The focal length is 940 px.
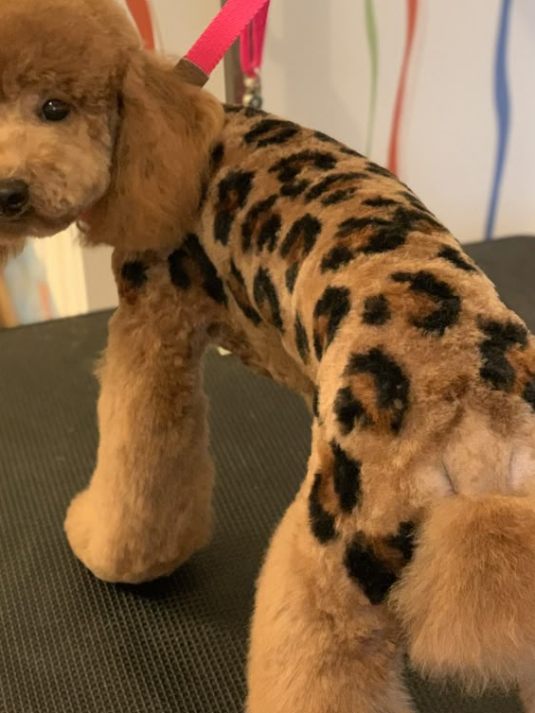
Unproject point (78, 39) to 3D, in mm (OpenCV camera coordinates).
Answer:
(-114, -191, 559)

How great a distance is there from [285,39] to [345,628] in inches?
38.2

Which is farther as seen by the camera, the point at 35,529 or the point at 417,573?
the point at 35,529

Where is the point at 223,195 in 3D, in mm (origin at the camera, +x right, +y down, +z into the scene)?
(-29, -107, 619)

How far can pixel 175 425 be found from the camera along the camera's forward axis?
0.72 metres

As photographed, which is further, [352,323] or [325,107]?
[325,107]

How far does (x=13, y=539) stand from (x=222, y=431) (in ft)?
0.86

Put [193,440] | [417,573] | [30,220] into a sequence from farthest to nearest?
[193,440] > [30,220] > [417,573]

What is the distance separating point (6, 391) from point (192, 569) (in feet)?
1.29

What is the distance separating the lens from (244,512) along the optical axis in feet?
3.11

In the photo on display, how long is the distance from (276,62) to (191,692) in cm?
85

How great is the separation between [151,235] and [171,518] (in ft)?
0.89

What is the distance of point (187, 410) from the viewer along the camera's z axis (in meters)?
0.72

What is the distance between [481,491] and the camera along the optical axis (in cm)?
44

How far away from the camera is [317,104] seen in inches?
52.4

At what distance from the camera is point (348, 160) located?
2.00 feet

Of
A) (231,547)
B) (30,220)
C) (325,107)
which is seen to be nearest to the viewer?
(30,220)

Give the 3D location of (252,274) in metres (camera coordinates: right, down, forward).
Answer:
(-0.01, -0.05, 0.59)

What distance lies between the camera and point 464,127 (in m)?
1.44

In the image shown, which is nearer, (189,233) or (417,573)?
(417,573)

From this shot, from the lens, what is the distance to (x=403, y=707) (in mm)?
504

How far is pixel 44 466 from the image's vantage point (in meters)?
1.01

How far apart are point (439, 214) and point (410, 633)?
3.79 feet
